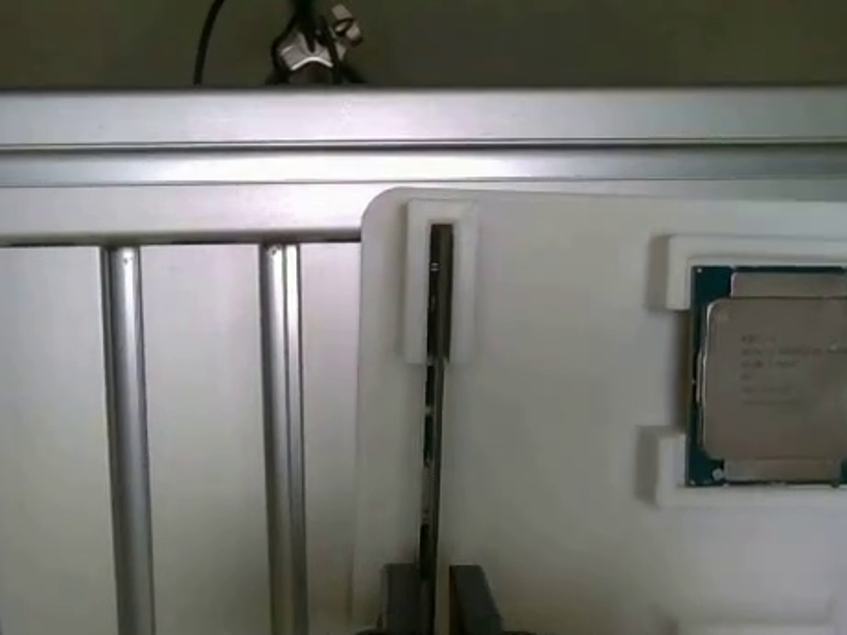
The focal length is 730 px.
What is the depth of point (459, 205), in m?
0.152
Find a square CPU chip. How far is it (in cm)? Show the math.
Position in the image: (785, 367)
Edges: (783, 482), (785, 267)
Size in pixels = sqrt((785 - 783)^2 + (482 - 267)^2) = 215 px
Actual size: about 5.0 cm
Distance = focal length * actual size / size in pixels = 730 * 5.0 / 215 = 17.0 cm
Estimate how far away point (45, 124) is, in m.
0.177
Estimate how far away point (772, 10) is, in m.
1.036
